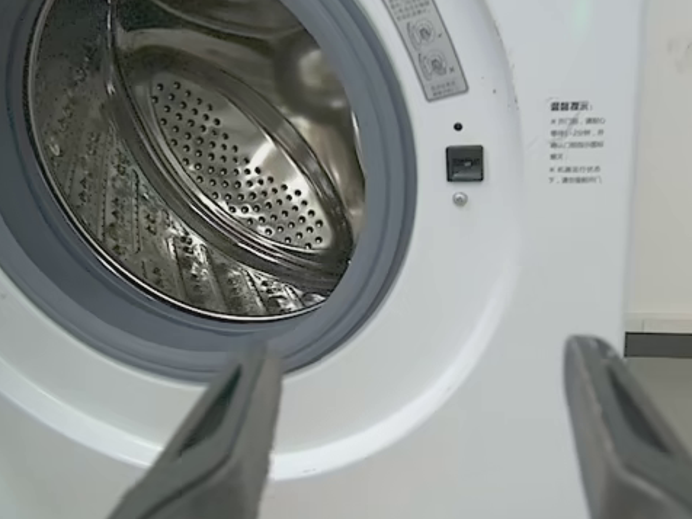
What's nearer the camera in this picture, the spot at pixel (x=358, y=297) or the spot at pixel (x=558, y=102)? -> the spot at pixel (x=558, y=102)
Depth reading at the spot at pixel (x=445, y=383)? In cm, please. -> approximately 48.9 cm
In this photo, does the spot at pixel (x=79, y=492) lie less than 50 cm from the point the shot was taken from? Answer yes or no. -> no
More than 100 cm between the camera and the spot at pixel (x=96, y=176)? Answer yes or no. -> no
